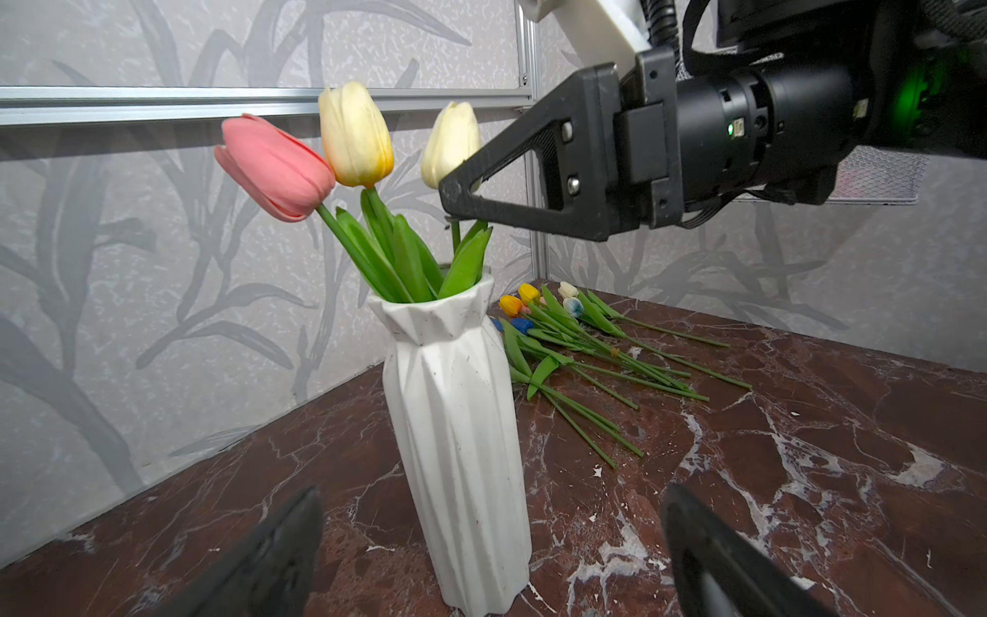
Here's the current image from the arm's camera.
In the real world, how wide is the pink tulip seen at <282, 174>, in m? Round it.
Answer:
Somewhere near 0.03 m.
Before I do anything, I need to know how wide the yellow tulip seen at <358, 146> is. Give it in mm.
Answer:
31 mm or so.
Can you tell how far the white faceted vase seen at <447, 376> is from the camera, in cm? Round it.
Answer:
19 cm or so.
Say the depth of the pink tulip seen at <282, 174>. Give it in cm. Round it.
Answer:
It's roughly 15 cm from the lens.
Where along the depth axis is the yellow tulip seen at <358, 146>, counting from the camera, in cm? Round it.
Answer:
Roughly 16 cm.
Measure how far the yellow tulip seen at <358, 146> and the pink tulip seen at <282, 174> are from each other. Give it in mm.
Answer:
About 35 mm apart.
